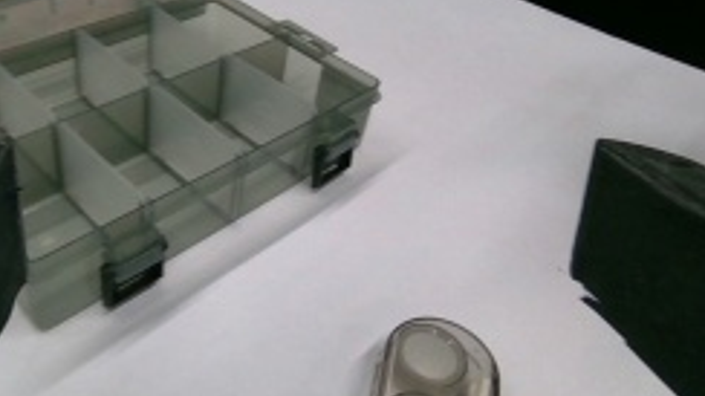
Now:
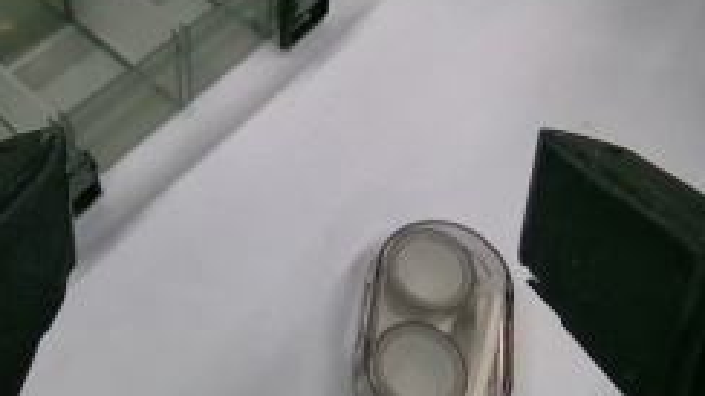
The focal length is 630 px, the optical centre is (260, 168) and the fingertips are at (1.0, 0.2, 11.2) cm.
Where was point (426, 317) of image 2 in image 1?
[427, 390]
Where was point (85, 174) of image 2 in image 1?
[157, 252]
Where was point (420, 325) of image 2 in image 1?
out of view
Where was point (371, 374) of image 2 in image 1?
out of view
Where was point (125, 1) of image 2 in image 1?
[199, 132]
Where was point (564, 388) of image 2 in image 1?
out of view
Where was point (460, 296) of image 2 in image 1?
[455, 377]
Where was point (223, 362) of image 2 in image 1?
out of view
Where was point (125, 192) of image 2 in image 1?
[181, 279]
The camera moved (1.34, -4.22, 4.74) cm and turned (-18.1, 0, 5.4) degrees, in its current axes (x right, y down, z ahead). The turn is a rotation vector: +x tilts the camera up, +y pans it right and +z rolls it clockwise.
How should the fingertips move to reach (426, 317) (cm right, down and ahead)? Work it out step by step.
Same point in image 1: (427, 390)
Lens distortion: small
Corrected for the turn = (427, 390) rotated by (18.1, 0, -5.4) degrees = (428, 167)
Parallax in y = 167 - 317 = -150 px
Pixels from centre = 167 - 168 = -1 px
Depth = (focal length * move down - pixels from centre * move ahead) / parallax = (630 * (-4.22) - (-1) * 4.74) / (-150) = (-2658.6 - (-4.74)) / (-150) = -2653.86 / (-150) = 17.7 cm
Right of the camera = (x - centre x) * depth / focal length = (426 - 260) * 17.7 / 630 = 4.7 cm
Down from the camera = (y - centre y) * depth / focal length = (317 - 168) * 17.7 / 630 = 4.2 cm
Offset = (right, down, depth) - fingertips = (4.7, 4.2, 17.7) - (1.0, 0.2, 11.2) = (3.7, 4.0, 6.5) cm
Between the fingers? no
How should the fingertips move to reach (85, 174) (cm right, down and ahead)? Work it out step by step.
Same point in image 1: (157, 252)
Lens distortion: small
Corrected for the turn = (157, 252) rotated by (18.1, 0, -5.4) degrees = (155, 61)
Parallax in y = 61 - 174 = -113 px
Pixels from centre = 61 - 168 = -107 px
Depth = (focal length * move down - pixels from centre * move ahead) / parallax = (630 * (-4.22) - (-107) * 4.74) / (-113) = (-2658.6 - (-507.18)) / (-113) = -2151.42 / (-113) = 19.0 cm
Right of the camera = (x - centre x) * depth / focal length = (85 - 260) * 19.0 / 630 = -5.3 cm
Down from the camera = (y - centre y) * depth / focal length = (174 - 168) * 19.0 / 630 = 0.2 cm
Offset = (right, down, depth) - fingertips = (-5.3, 0.2, 19.0) - (1.0, 0.2, 11.2) = (-6.3, 0.0, 7.8) cm
Between the fingers? no
